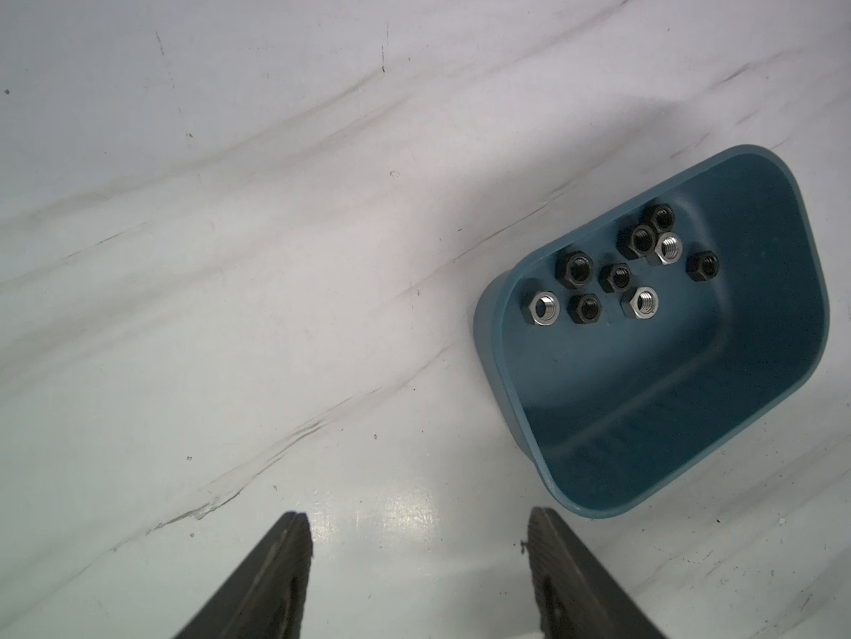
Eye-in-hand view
is the box at x=656, y=443 left of the jaws
Yes or no?
no
How far off is the box at x=656, y=443 from whoever took this picture?
0.273 m
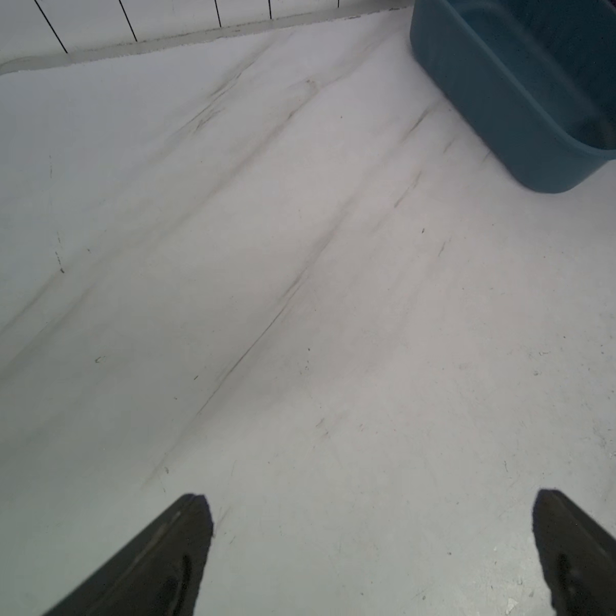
is the dark teal storage box at x=545, y=90 left of the jaws
Yes or no?
no
How far off is the dark teal storage box at x=545, y=90 from whoever took this picture?
0.366 m
